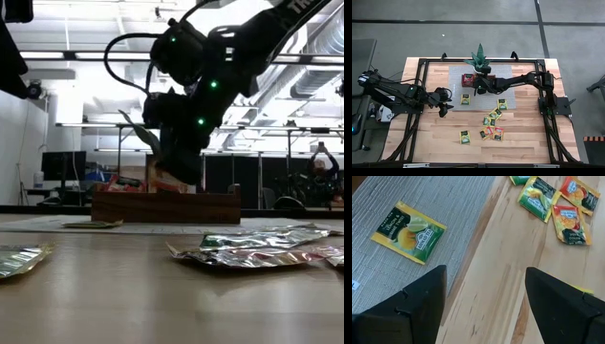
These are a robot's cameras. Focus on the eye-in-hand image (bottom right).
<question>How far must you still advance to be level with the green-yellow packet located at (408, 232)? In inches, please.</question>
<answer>Approx. 6.2 in.</answer>
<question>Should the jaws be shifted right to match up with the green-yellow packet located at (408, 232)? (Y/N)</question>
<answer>N.</answer>
